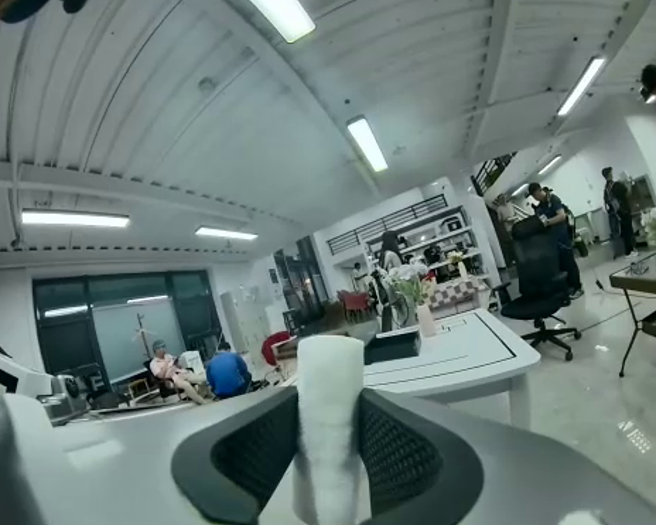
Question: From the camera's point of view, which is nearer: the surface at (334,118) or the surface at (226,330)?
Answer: The surface at (334,118) sits closer.

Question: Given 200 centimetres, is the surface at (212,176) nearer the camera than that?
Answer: nope

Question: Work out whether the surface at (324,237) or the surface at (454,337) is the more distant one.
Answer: Probably the surface at (324,237).

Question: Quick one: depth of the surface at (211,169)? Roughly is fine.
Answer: It's about 236 centimetres away.

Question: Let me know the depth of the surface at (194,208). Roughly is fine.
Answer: Depth: 265 centimetres.

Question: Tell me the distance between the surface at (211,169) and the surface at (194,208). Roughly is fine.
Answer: The distance is about 64 centimetres.

